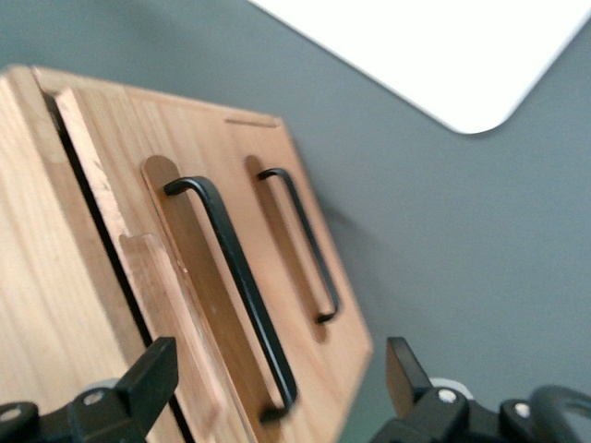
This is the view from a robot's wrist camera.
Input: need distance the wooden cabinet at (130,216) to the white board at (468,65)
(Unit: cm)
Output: Roughly 37.2 centimeters.
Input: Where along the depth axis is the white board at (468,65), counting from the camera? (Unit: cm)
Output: Roughly 38.2 centimeters.
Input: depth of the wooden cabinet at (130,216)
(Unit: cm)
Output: Roughly 19.8 centimeters.
